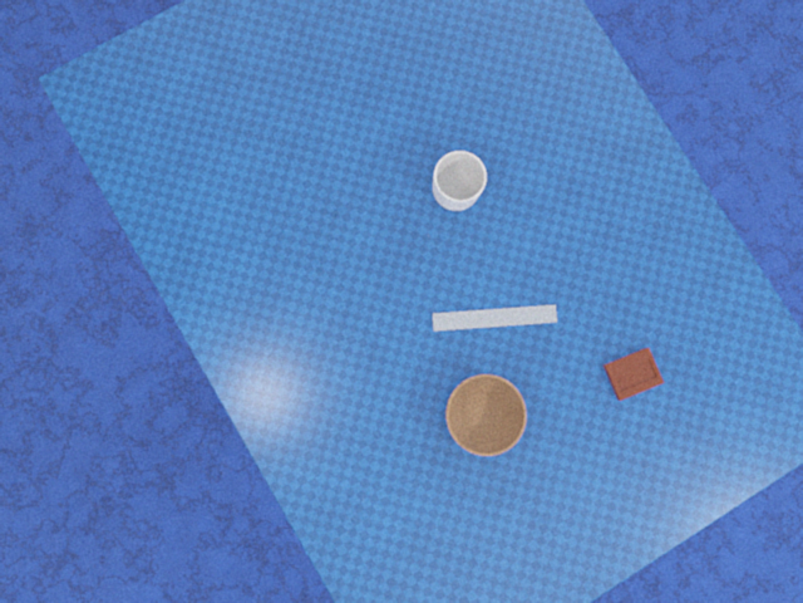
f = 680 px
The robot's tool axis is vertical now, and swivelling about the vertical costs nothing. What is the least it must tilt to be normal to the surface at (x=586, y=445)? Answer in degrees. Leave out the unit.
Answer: 0
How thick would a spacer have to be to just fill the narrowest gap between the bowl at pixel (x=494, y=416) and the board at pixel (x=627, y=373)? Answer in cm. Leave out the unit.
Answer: 15
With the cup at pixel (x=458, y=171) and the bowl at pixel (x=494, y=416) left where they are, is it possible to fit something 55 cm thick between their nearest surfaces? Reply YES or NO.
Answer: NO
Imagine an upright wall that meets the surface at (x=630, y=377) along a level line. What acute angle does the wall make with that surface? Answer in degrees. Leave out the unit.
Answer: 89
